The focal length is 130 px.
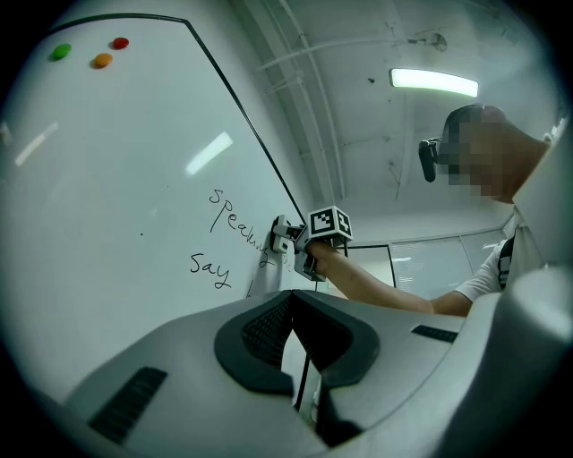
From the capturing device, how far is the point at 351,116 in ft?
5.062

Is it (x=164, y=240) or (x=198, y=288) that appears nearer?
(x=164, y=240)

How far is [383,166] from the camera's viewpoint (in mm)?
2042

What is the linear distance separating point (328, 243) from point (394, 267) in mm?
1944

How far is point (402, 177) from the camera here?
1.791 metres

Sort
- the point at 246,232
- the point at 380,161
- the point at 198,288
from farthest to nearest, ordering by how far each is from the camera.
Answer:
the point at 380,161, the point at 246,232, the point at 198,288

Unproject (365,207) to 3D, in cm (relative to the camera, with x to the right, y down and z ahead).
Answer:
(146.7, -38.0, 234.1)

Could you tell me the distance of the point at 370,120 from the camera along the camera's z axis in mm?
1504

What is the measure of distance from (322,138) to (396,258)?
2.126 meters

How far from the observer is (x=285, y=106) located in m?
1.550

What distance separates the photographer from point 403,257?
1.610 metres

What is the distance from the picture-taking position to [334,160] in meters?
2.133

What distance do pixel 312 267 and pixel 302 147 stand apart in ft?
7.361

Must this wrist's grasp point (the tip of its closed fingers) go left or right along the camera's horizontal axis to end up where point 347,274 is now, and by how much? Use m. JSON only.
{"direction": "right", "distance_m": 0.108}

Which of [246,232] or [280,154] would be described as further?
[280,154]

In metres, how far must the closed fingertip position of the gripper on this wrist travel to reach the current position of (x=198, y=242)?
0.175

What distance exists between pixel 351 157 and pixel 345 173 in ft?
1.056

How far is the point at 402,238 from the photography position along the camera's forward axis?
1.798m

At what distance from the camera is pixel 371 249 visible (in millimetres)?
1930

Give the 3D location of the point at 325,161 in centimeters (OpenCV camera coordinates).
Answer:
(54.6, -96.2, 182.8)

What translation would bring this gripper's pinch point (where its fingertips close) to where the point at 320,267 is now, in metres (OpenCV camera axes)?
(0.062, 0.036, 0.174)

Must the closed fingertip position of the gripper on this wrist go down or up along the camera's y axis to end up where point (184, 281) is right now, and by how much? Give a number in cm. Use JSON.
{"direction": "down", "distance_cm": 2.6}

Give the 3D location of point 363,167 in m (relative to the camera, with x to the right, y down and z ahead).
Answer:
(1.377, -1.082, 2.157)

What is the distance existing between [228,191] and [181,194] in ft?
0.330

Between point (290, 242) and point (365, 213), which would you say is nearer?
point (290, 242)

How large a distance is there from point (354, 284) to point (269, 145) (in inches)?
53.51

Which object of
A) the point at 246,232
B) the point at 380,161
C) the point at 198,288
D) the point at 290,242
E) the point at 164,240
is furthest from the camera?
the point at 380,161
